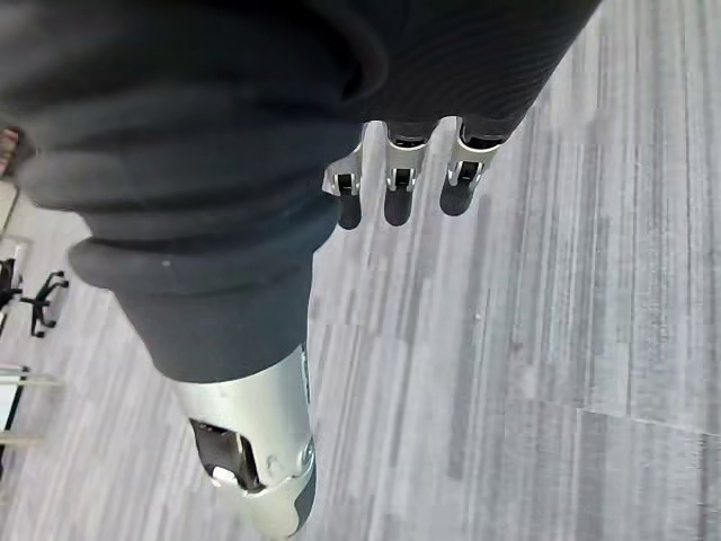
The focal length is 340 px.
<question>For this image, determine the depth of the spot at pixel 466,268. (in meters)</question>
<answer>0.60m.</answer>
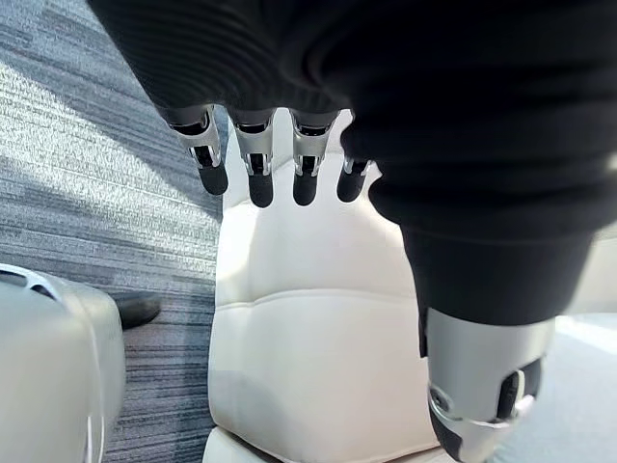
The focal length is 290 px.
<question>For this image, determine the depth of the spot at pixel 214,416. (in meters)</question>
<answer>0.53m.</answer>
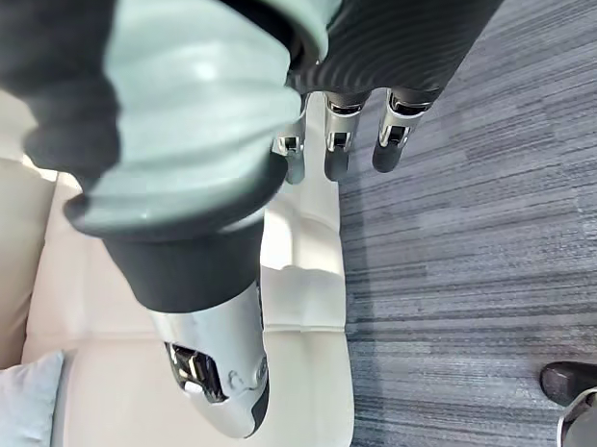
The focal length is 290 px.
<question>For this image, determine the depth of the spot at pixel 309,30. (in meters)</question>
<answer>0.05m.</answer>
